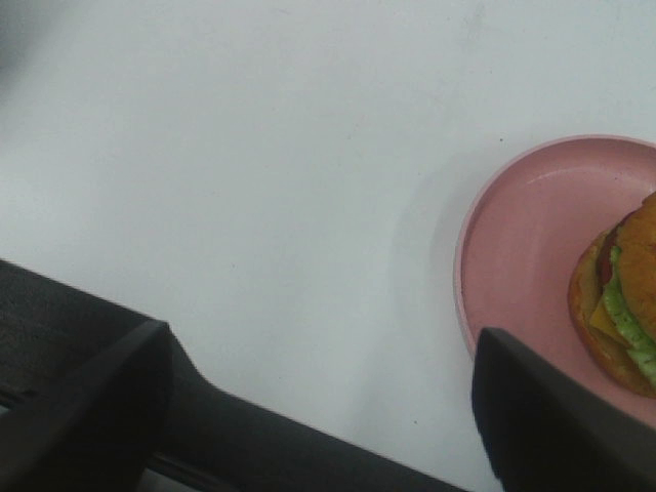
remaining fingertip advance to the burger at x=627, y=299? Report lengths in mm.
131
remaining fingertip advance to the round pink plate at x=513, y=236? Report lengths in mm.
211
For the next grasp on the burger at x=627, y=299, shift left or shift right?
right
does the tool need to go right to center on the round pink plate at x=513, y=236
Write 1 for yes and 0 for no.
1
